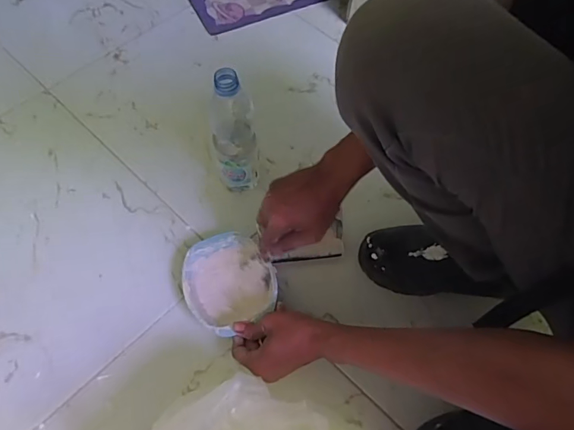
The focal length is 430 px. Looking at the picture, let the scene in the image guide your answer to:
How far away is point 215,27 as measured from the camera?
0.900m

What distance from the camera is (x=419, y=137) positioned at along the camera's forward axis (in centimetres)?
29.9

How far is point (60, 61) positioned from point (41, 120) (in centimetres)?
14.8

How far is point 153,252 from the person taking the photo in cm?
67.5

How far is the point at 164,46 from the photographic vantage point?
2.869 ft

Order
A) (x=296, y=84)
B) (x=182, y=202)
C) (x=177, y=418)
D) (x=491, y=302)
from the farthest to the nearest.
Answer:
(x=296, y=84) → (x=182, y=202) → (x=491, y=302) → (x=177, y=418)

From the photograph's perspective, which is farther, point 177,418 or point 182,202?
point 182,202

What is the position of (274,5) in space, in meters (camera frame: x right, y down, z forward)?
(-0.028, -0.456, 0.943)

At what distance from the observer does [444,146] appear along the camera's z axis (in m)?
0.301

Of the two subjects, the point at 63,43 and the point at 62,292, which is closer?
the point at 62,292

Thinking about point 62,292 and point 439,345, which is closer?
point 439,345

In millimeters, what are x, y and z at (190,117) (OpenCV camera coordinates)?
(-178, -180, 799)

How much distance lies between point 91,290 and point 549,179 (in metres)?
0.592

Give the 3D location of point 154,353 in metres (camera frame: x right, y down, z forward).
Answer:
(-0.183, 0.192, 0.599)

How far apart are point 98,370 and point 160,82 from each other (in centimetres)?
52.9

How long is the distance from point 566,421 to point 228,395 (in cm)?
29.9

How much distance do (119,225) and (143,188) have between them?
0.074 metres

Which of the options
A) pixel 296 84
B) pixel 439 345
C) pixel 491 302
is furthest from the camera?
pixel 296 84

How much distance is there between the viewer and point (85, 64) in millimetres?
855

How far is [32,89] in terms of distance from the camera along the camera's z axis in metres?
0.807

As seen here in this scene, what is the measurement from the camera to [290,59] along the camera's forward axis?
34.53 inches

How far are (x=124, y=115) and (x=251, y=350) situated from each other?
0.495 metres

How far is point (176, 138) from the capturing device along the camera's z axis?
0.770 m
